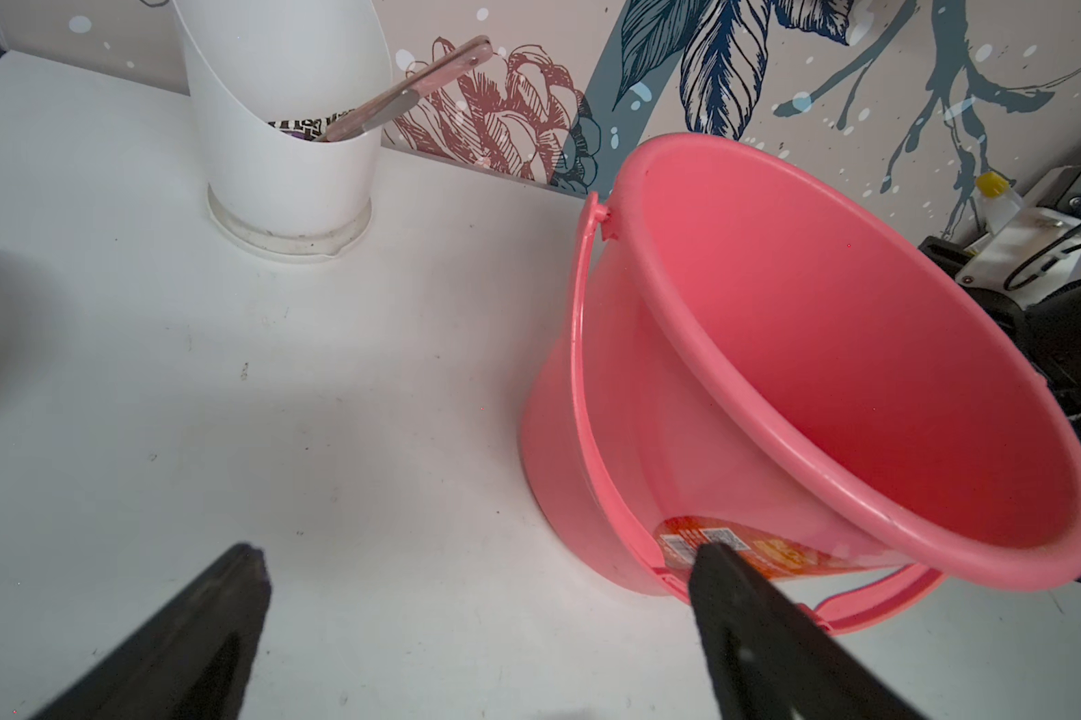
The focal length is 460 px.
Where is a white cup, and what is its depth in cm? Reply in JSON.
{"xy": [286, 52], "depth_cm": 31.0}
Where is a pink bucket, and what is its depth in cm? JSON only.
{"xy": [724, 399], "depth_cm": 13.8}
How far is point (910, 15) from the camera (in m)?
0.470
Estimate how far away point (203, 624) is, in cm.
7.5
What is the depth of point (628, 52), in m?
0.472
